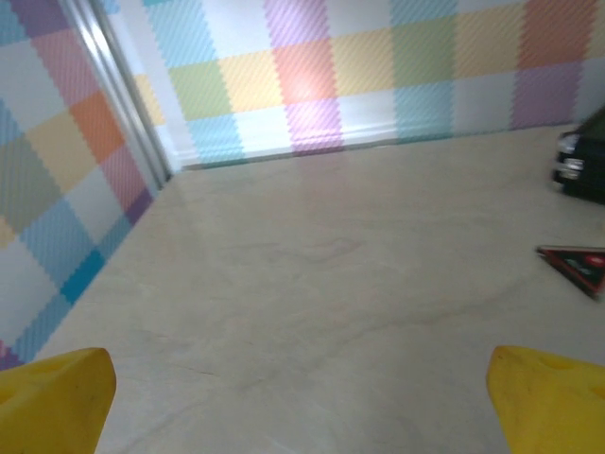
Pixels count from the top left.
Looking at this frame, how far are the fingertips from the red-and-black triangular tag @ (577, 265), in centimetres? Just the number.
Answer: 33.1
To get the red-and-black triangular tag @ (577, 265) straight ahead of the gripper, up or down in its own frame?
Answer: down
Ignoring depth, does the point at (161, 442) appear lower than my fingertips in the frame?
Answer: yes
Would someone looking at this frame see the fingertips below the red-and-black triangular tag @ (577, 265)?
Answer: yes
